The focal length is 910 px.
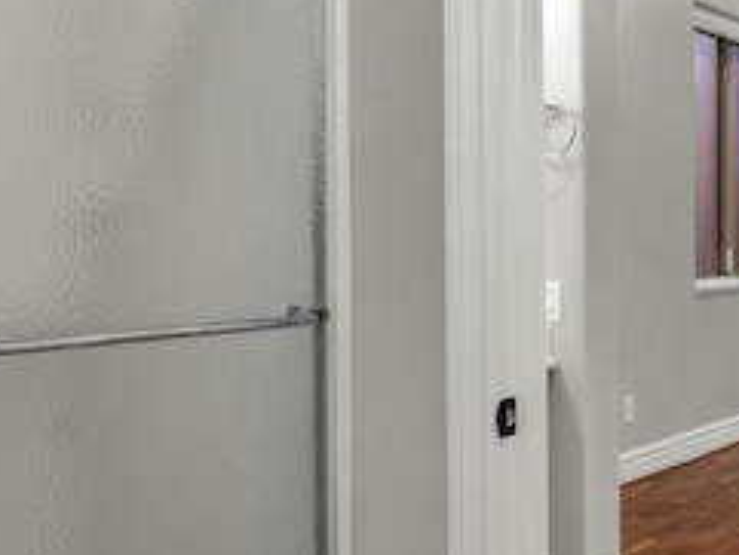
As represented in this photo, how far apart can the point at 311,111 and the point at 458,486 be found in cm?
63

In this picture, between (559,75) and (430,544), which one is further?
(559,75)

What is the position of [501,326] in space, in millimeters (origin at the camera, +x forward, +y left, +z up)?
(1337, -172, -65)

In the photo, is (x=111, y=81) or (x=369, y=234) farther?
(x=369, y=234)

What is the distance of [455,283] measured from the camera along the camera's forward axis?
4.43ft

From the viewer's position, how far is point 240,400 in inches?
56.1

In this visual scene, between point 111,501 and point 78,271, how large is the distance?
33 centimetres

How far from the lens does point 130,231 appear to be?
49.9 inches

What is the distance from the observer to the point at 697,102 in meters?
5.17

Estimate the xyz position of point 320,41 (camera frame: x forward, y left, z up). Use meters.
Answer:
(1.51, 0.09, 0.39)

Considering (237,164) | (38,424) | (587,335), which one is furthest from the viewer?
(587,335)

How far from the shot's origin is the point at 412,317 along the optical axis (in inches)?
56.0

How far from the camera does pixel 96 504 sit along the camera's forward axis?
123cm

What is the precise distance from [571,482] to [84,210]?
1.93m

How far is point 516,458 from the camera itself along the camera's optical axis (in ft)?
4.50

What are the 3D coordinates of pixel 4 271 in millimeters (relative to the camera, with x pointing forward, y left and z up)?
(1121, 474, 7)

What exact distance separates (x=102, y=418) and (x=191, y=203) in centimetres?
34

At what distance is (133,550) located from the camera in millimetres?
1280

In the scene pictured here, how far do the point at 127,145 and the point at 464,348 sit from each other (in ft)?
1.83

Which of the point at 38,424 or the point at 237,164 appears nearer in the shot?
the point at 38,424

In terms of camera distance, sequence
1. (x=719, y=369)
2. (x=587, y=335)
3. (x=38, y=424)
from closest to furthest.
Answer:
(x=38, y=424) → (x=587, y=335) → (x=719, y=369)

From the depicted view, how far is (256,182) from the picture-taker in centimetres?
143

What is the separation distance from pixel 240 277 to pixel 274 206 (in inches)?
5.2
